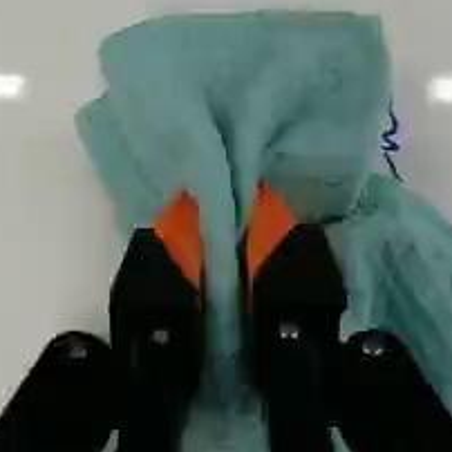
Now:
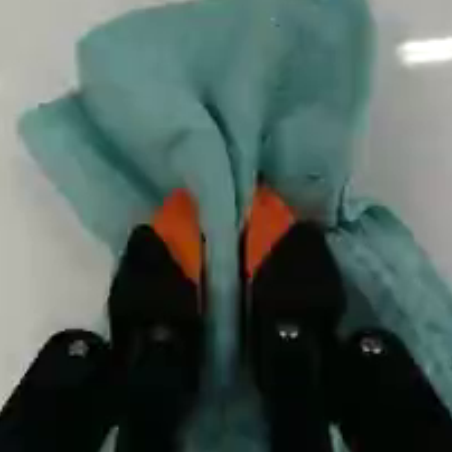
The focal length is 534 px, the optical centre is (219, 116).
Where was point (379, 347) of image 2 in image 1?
on the gripper
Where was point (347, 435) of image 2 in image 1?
on the gripper
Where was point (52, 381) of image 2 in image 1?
on the gripper
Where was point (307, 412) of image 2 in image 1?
on the gripper
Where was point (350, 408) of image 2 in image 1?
on the gripper
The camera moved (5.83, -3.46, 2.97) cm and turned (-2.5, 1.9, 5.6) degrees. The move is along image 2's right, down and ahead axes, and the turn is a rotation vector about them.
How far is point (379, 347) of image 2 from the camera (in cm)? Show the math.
Same point in image 1: it moves with the camera, so can't triangulate
Depth by eye ≈ 12.2 cm
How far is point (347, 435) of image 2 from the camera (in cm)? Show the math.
Same point in image 1: it moves with the camera, so can't triangulate
Depth by eye ≈ 12.1 cm
